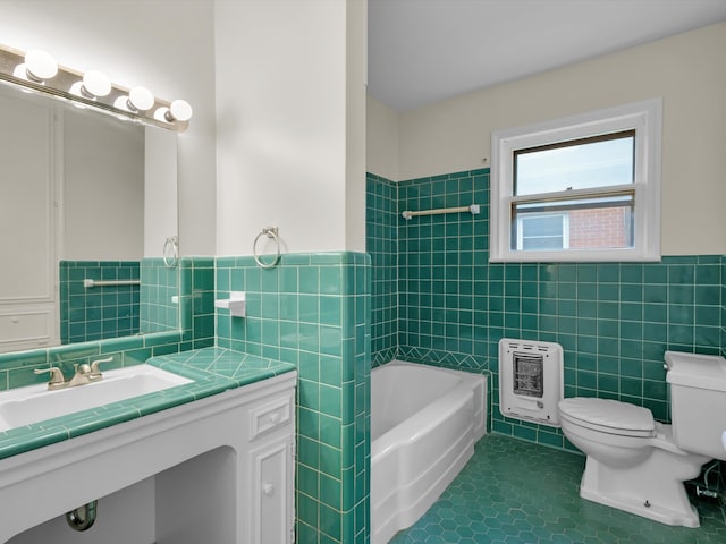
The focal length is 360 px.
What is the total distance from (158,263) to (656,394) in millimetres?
2738

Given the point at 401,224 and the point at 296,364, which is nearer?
the point at 296,364

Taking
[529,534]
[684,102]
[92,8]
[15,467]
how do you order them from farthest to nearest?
[684,102]
[529,534]
[92,8]
[15,467]

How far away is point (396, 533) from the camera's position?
1.69m

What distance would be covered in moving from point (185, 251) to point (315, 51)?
999 mm

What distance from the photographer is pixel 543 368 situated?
2.41 meters

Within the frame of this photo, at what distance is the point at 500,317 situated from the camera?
8.48 feet

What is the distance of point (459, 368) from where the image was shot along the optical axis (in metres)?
2.76

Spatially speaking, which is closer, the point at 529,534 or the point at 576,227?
the point at 529,534

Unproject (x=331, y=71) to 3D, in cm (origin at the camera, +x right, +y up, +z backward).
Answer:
(-11, 74, -134)

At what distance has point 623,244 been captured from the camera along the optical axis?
7.38 feet

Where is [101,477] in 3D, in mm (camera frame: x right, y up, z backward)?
(-661, -520, -919)

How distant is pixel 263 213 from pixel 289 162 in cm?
25

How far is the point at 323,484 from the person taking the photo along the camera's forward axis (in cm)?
137

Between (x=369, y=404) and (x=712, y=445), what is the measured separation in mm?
1583

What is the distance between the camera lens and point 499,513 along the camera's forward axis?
179 cm

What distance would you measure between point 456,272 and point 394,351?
0.84 m

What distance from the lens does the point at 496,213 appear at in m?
2.58

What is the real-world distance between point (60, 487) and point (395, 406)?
7.35 feet

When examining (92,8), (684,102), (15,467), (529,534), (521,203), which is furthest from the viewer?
(521,203)

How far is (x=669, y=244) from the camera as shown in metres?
2.06

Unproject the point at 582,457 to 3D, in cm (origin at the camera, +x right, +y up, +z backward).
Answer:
(138, -116, -228)

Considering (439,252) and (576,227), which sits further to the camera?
(439,252)
